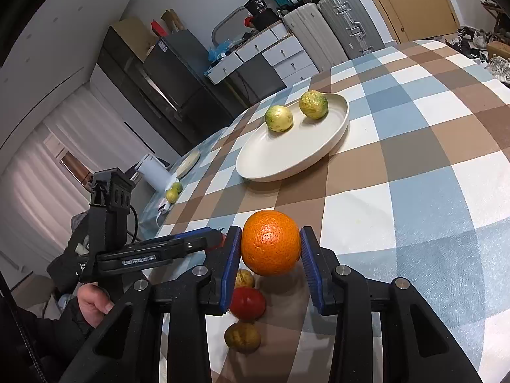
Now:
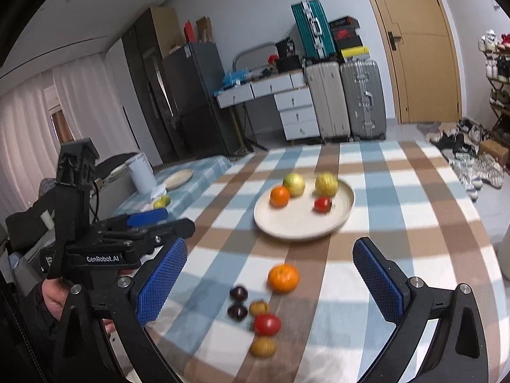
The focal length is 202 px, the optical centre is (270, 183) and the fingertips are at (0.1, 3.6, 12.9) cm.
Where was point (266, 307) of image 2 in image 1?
[245, 279]
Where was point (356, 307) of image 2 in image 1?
[378, 253]
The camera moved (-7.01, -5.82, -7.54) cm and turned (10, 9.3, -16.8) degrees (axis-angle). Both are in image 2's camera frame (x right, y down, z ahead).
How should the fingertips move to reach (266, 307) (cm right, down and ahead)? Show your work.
In image 1: (245, 279)
Lens distortion: large, but it has little effect on this depth
Without the rotation = (245, 279) rotated by (-10, -9.3, 16.8) degrees = (169, 313)
Disparity in x = 169 - 266 = -97 px
Pixels from centre = 169 - 270 = -101 px
Depth = (focal length × move right - pixels from centre × move ahead) / disparity = (202 × (-7.01) - (-101) × (-7.54)) / (-97) = (-1416.02 - 761.54) / (-97) = -2177.56 / (-97) = 22.4 cm
Right of the camera ≈ -0.4 cm
Down from the camera ≈ 15.8 cm
Offset = (right, down, depth) - fingertips = (-0.4, 15.8, 22.4) - (0.1, 3.6, 12.9) = (-0.5, 12.2, 9.5) cm
Is that point where the fingertips would close? no
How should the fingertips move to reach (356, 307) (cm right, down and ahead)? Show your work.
In image 1: (378, 253)
Lens distortion: too large to triangulate
Depth by eye ≈ 19.8 cm
Right of the camera ≈ 10.6 cm
Down from the camera ≈ 15.3 cm
Offset = (right, down, depth) - fingertips = (10.6, 15.3, 19.8) - (0.1, 3.6, 12.9) = (10.5, 11.7, 6.9) cm
Is that point where the fingertips would close? no
